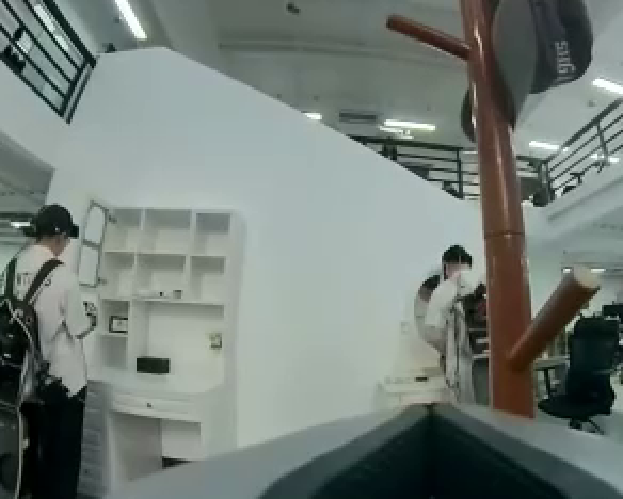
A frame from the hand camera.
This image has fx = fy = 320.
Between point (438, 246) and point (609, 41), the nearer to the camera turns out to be point (438, 246).
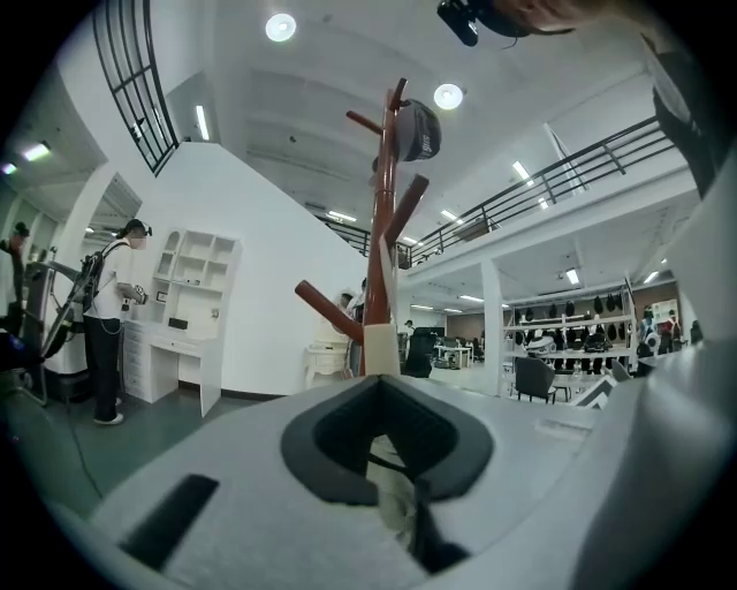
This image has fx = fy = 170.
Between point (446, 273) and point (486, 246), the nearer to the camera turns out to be point (486, 246).
